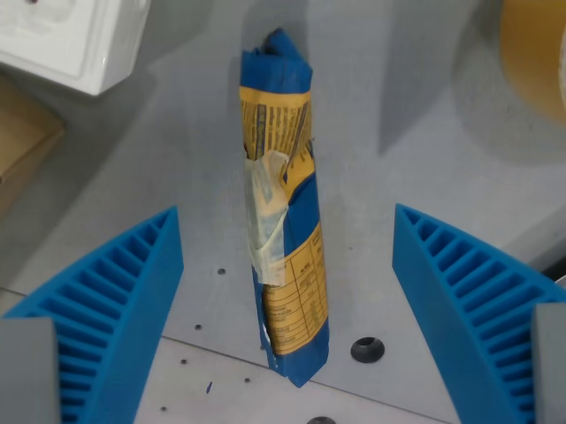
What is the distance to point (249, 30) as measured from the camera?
210 mm

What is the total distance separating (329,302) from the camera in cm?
26.9

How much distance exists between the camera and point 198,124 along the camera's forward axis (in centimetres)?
22.7

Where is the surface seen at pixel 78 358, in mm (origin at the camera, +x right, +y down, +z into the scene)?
(-37, 25, 97)

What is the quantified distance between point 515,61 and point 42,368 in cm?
19.2

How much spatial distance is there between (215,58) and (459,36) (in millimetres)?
97

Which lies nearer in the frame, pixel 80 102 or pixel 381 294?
pixel 80 102

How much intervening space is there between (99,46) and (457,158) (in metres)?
0.152

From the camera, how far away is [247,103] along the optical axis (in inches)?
7.72

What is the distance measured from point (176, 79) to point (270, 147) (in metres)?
0.055

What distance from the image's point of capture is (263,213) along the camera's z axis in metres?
0.205

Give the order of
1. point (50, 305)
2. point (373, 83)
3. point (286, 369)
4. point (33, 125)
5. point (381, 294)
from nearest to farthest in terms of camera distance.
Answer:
point (50, 305), point (33, 125), point (373, 83), point (286, 369), point (381, 294)

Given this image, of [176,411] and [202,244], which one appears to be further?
[176,411]

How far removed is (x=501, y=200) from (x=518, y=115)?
0.131ft

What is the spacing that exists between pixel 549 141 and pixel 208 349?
0.629ft

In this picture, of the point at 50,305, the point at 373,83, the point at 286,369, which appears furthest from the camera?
the point at 286,369

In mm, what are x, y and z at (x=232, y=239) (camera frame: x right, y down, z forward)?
(-25, 10, 252)

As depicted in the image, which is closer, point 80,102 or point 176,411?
point 80,102

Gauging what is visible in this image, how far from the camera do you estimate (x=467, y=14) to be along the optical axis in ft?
0.687

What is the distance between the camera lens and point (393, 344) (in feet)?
0.927

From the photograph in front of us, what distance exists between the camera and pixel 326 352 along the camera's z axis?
0.846 ft

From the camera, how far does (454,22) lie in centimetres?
21.1

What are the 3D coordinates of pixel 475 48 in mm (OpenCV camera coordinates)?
(76, -68, 215)
